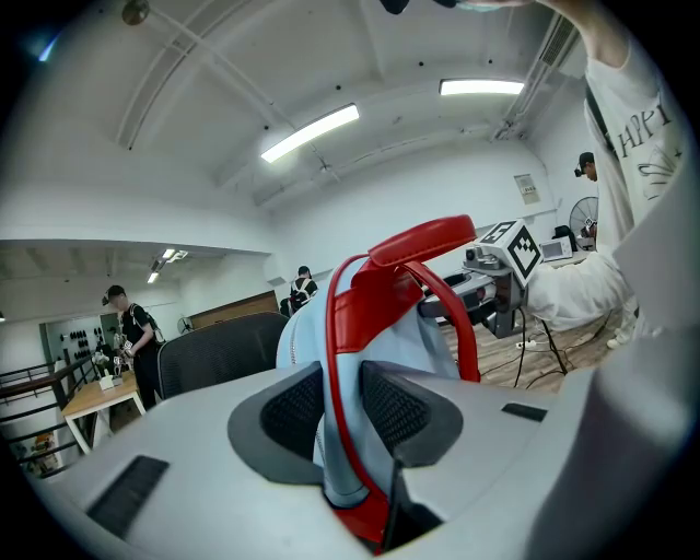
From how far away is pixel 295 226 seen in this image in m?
3.15

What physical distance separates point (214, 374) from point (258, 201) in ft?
11.61

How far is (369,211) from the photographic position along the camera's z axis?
9.051 feet

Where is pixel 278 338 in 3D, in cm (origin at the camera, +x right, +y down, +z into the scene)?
(-16.9, 14.3, 37.4)

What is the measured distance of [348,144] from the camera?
2.29 meters

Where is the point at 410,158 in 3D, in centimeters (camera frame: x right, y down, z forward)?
(113.1, -219.5, 246.4)

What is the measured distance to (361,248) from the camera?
2859 mm

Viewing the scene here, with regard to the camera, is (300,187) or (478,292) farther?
(300,187)

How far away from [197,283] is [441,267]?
6538mm

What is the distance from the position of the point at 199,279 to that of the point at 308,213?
4.18m

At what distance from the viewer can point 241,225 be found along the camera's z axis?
8.258ft

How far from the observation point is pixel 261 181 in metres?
2.54

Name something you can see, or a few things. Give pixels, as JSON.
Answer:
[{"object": "bag", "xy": [312, 329]}]

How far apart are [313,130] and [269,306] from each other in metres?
3.48

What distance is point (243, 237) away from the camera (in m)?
2.53

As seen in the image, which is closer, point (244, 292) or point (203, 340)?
point (203, 340)

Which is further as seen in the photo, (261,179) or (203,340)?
(261,179)

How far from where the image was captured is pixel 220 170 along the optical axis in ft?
6.55
